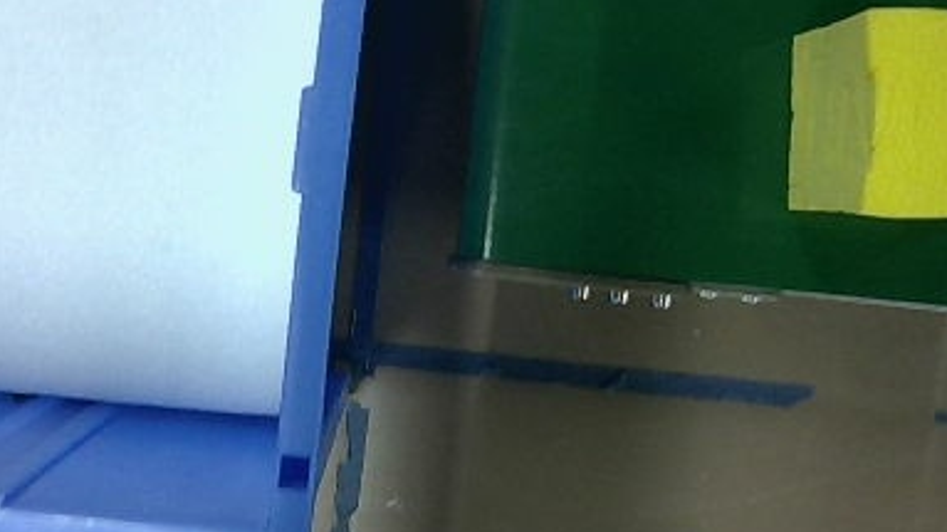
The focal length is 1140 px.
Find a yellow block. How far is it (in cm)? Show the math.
Location: (928, 120)
Edge pixels: (923, 222), (930, 9)
Apparent size = √((930 − 923)² + (222 − 9)²) = 213 px
Physical size ≈ 6.0 cm
Depth = focal length × physical size ÷ apparent size = 1140 × 6.0 ÷ 213 = 32.1 cm
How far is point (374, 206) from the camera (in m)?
0.456
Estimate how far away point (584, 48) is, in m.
0.384
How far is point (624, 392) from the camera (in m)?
0.465
